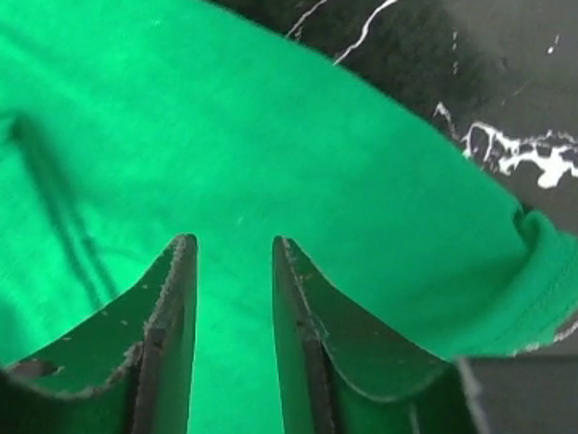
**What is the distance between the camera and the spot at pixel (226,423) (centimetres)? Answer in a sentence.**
The camera sees the spot at pixel (226,423) at a depth of 21.8 centimetres.

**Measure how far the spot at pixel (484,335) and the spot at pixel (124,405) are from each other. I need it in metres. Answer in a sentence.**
The Euclidean distance from the spot at pixel (484,335) to the spot at pixel (124,405) measures 0.142 metres.

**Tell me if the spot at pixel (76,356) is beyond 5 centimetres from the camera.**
yes

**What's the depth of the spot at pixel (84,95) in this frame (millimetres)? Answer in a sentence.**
The spot at pixel (84,95) appears at a camera distance of 180 millimetres.

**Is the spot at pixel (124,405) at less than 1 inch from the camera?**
no

